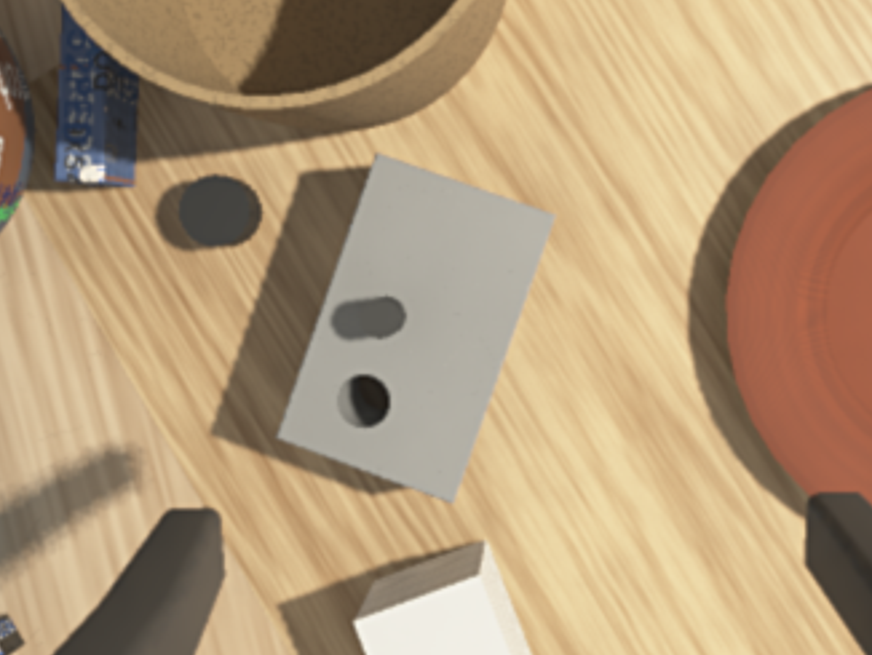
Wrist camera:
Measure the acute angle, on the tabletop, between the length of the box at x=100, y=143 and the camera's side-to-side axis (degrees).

88 deg.

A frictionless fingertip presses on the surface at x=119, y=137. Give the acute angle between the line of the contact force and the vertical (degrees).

90 deg.

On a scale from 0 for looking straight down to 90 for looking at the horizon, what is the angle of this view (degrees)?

7 deg.

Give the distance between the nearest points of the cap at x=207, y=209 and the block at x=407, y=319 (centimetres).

3.5 cm.

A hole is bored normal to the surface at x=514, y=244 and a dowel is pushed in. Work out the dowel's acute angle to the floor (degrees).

90 deg.

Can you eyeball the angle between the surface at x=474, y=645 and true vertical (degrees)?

90 deg.

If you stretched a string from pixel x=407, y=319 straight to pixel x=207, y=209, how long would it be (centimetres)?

7.6 cm.

